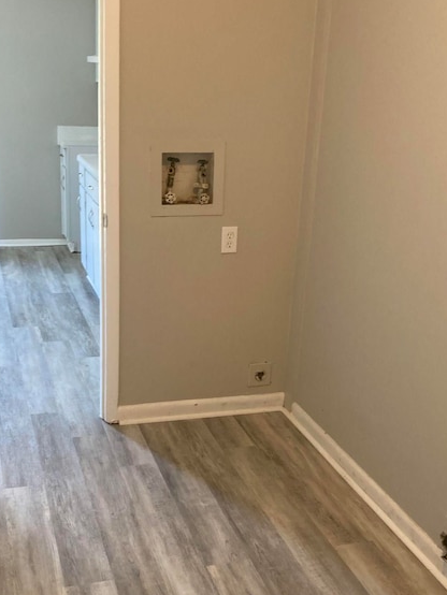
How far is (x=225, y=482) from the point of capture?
9.43 ft

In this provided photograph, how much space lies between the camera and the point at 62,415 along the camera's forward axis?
11.0ft

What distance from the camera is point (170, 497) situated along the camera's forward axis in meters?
2.74

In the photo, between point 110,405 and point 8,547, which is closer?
point 8,547

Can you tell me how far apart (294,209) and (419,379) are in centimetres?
113

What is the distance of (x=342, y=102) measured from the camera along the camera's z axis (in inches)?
116

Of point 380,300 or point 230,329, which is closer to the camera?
point 380,300

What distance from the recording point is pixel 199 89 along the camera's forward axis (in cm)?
306

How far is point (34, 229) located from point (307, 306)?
3.78 metres

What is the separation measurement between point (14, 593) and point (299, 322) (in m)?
1.76

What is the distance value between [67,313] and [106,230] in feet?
5.85

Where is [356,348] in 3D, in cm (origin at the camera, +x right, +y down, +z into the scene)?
(52, 20, 289)

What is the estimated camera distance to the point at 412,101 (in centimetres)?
249

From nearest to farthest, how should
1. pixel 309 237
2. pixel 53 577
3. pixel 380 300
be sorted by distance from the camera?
pixel 53 577, pixel 380 300, pixel 309 237

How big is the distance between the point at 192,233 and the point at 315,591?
1594 mm

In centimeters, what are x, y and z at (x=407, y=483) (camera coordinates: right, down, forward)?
(65, 66, 256)

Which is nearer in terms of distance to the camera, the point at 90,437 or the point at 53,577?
the point at 53,577

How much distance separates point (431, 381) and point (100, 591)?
126 centimetres

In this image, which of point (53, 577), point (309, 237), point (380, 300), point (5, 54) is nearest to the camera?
point (53, 577)

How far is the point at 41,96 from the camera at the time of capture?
6.18 meters

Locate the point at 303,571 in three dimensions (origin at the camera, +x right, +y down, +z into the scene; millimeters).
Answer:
(265, 905, 2355)

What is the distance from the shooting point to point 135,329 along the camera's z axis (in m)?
3.26

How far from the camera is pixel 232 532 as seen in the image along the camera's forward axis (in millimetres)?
2550
